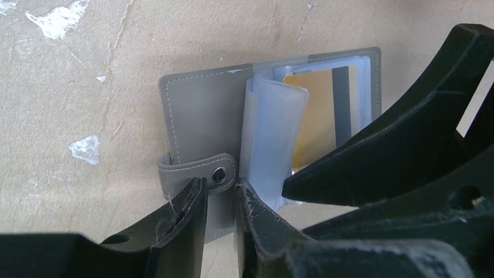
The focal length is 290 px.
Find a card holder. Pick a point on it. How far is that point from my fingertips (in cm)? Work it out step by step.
Where the fingertips would meet: at (220, 184), depth ≈ 14.8 cm
Card holder: at (220, 101), depth ≈ 16.6 cm
Ahead = object depth - fingertip depth = 16.6 - 14.8 = 1.8 cm
Right of the fingertips ≈ -0.1 cm
Down from the fingertips ≈ -4.4 cm
Distance = √(ahead² + right² + down²) = √(1.8² + (-0.1)² + (-4.4)²) = 4.8 cm
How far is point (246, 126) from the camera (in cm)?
16.3
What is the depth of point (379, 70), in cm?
19.8
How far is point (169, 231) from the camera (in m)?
0.079
